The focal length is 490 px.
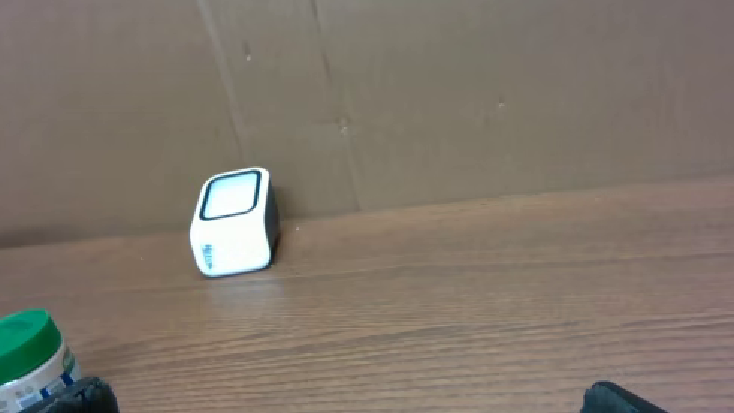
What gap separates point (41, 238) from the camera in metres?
0.822

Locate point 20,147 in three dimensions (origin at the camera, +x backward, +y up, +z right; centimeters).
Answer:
(-74.6, 9.3, -54.8)

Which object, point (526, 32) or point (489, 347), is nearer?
point (489, 347)

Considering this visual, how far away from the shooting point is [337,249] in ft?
1.874

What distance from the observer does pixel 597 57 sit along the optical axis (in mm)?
534

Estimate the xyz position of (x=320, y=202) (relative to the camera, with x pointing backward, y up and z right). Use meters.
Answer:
(-0.673, 0.005, -0.065)

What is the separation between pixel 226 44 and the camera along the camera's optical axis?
60.6 cm

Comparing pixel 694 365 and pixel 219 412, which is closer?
pixel 694 365

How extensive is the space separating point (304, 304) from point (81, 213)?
51.3 centimetres

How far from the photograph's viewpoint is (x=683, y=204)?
1.684 feet

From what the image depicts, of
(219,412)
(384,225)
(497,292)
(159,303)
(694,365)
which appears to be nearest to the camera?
(694,365)

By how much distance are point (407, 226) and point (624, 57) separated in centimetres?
29.7

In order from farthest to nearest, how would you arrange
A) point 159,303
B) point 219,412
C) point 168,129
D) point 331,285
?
point 168,129, point 159,303, point 331,285, point 219,412

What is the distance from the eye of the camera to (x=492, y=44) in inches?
21.57

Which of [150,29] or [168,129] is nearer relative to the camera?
[150,29]

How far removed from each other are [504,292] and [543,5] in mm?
309

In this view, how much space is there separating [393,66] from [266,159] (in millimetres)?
214

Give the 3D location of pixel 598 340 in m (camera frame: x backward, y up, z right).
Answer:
(-0.354, -0.098, 0.169)

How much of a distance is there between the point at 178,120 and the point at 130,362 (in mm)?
351

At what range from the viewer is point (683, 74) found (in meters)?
0.525

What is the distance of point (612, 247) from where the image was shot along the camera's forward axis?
0.465 meters

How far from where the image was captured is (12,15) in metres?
0.651

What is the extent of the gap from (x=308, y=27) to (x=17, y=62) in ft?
1.456
